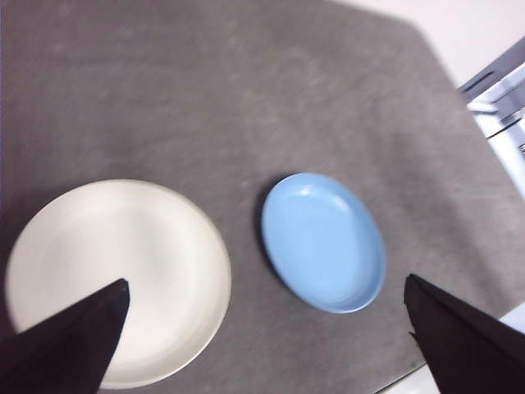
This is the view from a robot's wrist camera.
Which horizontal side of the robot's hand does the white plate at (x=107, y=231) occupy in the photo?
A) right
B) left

B

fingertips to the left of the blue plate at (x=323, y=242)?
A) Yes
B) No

A

